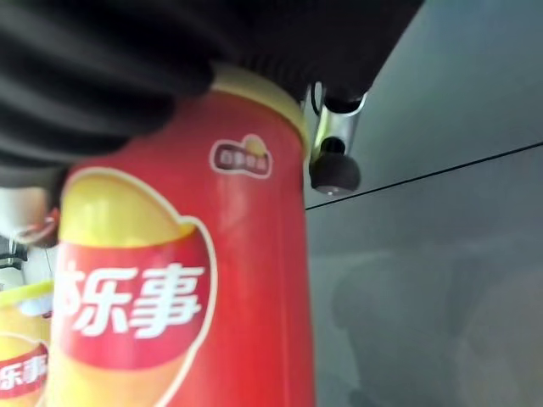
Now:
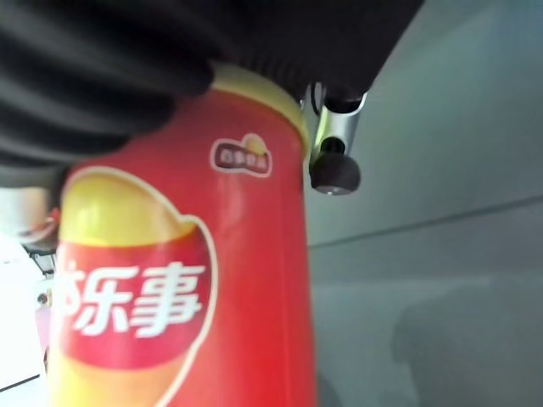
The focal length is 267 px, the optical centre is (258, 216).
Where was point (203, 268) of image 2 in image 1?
moved
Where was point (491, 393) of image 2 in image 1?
[411, 367]
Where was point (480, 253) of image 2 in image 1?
[404, 225]
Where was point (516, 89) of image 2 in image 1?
[445, 51]
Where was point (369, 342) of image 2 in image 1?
hidden
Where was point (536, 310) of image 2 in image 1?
[454, 281]
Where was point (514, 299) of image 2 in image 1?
[433, 270]
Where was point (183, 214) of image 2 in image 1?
moved
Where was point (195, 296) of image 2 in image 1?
moved
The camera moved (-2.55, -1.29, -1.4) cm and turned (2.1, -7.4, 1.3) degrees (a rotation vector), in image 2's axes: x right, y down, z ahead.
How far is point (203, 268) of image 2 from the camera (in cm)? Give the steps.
In image 1: it moved, so can't triangulate
Depth by eye ≈ 5.9 cm
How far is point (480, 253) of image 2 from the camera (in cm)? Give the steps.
In image 1: (404, 225)
Lens distortion: small
Corrected for the turn = (404, 225) rotated by (-2.1, 7.4, -1.3) degrees = (453, 232)
Parallax in x = 453 - 480 = -27 px
Pixels from centre = 453 - 258 = 195 px
Depth = (focal length × move right - pixels from centre × move ahead) / parallax = (267 × (-2.55) - 195 × (-1.4)) / (-27) = (-680.85 - (-273)) / (-27) = -407.85 / (-27) = 15.1 cm
